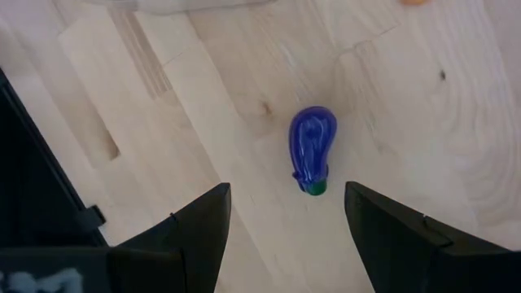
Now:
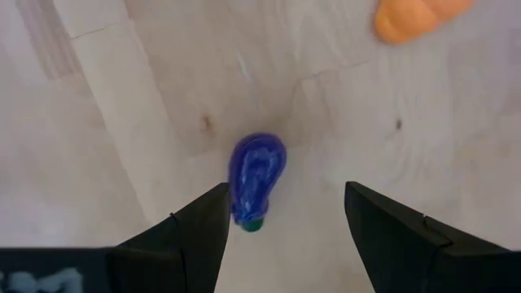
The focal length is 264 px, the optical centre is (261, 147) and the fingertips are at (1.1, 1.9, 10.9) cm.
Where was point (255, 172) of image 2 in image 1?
[310, 140]
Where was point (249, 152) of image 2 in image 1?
[302, 124]
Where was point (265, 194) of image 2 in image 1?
[322, 161]
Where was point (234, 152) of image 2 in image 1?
[291, 128]
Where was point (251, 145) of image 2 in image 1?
[303, 117]
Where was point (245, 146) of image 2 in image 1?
[298, 120]
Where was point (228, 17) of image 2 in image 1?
[270, 20]
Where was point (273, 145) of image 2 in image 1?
[322, 114]
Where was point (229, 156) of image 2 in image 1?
[288, 132]
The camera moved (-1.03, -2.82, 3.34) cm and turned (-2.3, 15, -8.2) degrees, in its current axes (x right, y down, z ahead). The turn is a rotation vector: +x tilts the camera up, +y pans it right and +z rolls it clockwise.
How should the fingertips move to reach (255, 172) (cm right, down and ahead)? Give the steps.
Match in image 1: (310, 140)
Lens distortion: small
Without the rotation = (310, 140) rotated by (2.3, -15, 8.2) degrees = (242, 132)
Parallax in y = 132 - 172 = -40 px
Pixels from centre = 132 - 147 = -15 px
Depth = (focal length * move down - pixels from centre * move ahead) / parallax = (264 * (-2.82) - (-15) * 3.34) / (-40) = (-744.48 - (-50.1)) / (-40) = -694.38 / (-40) = 17.4 cm
Right of the camera = (x - centre x) * depth / focal length = (255 - 261) * 17.4 / 264 = -0.4 cm
Down from the camera = (y - centre y) * depth / focal length = (172 - 147) * 17.4 / 264 = 1.6 cm
Offset = (right, down, depth) - fingertips = (-0.4, 1.6, 17.4) - (1.1, 1.9, 10.9) = (-1.5, -0.3, 6.5) cm
Would the fingertips close on that exact spot? no
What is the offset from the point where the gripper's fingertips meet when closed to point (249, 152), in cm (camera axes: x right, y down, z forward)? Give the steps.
Match in image 1: (302, 124)
Lens distortion: small
Without the rotation = (302, 124) rotated by (2.3, -15, 8.2) degrees = (236, 115)
Parallax in y = 115 - 152 = -37 px
Pixels from centre = 115 - 147 = -32 px
Depth = (focal length * move down - pixels from centre * move ahead) / parallax = (264 * (-2.82) - (-32) * 3.34) / (-37) = (-744.48 - (-106.88)) / (-37) = -637.6 / (-37) = 17.2 cm
Right of the camera = (x - centre x) * depth / focal length = (249 - 261) * 17.2 / 264 = -0.8 cm
Down from the camera = (y - centre y) * depth / focal length = (152 - 147) * 17.2 / 264 = 0.3 cm
Offset = (right, down, depth) - fingertips = (-0.8, 0.3, 17.2) - (1.1, 1.9, 10.9) = (-1.9, -1.6, 6.3) cm
Would the fingertips close on that exact spot? no
